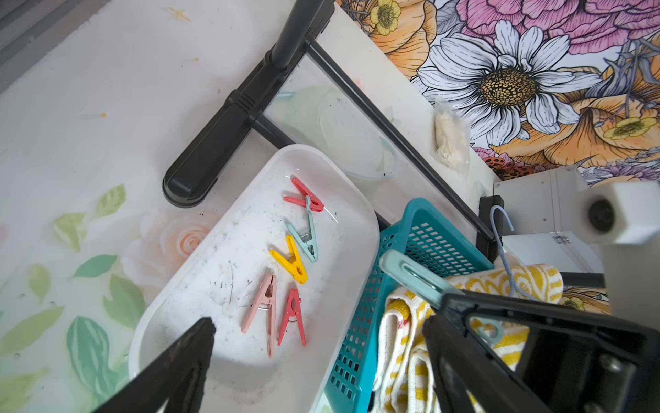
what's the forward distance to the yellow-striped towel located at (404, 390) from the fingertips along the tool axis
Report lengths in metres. 0.047 m
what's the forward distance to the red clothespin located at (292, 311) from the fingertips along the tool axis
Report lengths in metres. 0.122 m
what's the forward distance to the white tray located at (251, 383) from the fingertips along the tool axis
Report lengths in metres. 0.070 m
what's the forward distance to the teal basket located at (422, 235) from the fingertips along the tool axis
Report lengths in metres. 0.203 m
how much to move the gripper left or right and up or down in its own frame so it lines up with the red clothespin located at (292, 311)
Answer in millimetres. left: 35 mm / down: 140 mm
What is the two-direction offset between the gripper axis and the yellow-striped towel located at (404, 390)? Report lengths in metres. right: 0.070 m / down: 0.140 m
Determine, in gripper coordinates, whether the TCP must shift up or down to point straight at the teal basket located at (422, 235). down
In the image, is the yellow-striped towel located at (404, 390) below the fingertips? yes
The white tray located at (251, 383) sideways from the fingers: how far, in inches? left: 2.9 in
